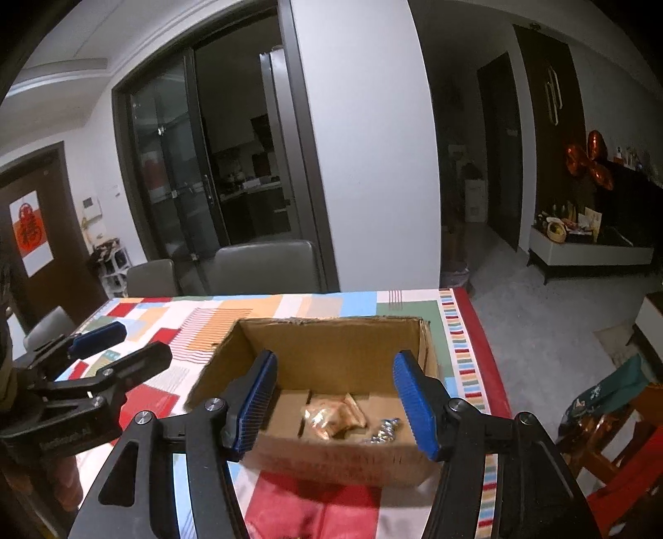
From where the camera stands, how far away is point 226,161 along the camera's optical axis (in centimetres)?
341.6

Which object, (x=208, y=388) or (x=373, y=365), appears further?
(x=373, y=365)

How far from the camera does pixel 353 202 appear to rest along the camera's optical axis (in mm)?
1266

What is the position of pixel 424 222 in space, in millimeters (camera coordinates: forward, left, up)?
(1248, -466, 332)

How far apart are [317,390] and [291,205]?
1432 mm

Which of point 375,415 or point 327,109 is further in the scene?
point 327,109

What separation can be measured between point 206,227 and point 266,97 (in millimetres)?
972

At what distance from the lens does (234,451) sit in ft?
0.200

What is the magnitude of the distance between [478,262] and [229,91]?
12.659 ft

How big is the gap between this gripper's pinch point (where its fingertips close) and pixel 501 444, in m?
0.090

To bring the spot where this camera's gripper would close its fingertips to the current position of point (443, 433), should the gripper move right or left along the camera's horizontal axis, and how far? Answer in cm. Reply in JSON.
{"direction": "right", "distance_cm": 3.3}

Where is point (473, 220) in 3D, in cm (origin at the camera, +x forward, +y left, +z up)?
(302.5, -185.9, 88.3)

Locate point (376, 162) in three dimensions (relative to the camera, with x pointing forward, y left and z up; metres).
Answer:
(1.136, -0.198, 0.602)

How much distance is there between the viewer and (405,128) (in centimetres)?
102.1

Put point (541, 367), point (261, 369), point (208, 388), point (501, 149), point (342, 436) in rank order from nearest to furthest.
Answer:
point (261, 369)
point (208, 388)
point (342, 436)
point (541, 367)
point (501, 149)

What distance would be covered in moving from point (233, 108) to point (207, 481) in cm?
403.3

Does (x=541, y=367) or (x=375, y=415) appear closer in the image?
(x=375, y=415)

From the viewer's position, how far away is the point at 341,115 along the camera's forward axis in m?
1.038

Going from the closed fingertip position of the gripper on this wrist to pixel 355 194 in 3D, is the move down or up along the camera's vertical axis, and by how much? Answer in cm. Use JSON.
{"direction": "up", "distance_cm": 50.1}

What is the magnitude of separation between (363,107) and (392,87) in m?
0.182

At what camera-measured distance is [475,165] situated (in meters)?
2.816

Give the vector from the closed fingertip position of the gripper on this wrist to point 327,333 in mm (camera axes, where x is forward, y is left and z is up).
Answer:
(166, 10, -19)

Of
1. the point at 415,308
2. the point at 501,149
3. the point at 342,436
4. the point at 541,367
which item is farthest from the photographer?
the point at 501,149

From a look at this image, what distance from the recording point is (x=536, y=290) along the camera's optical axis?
1.576m

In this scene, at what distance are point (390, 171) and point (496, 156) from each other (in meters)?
2.251

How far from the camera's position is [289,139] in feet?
4.230

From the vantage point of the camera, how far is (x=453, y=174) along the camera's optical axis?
299.6cm
